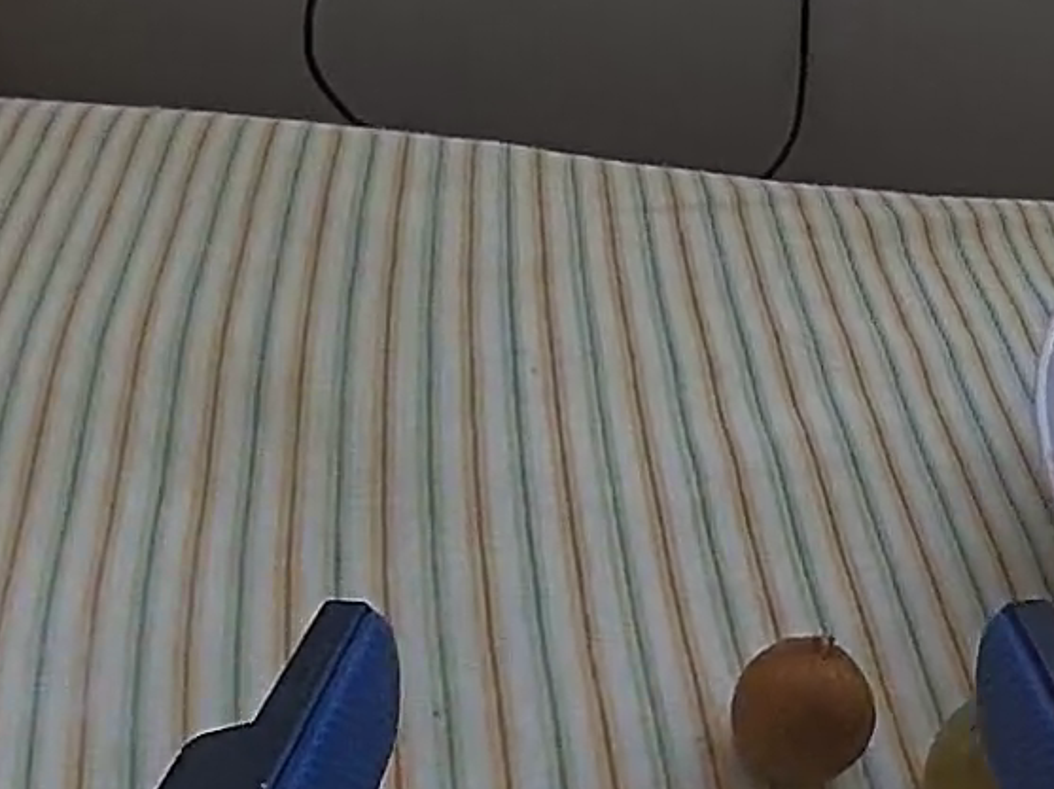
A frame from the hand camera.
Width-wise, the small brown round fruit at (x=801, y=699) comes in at 25 mm.
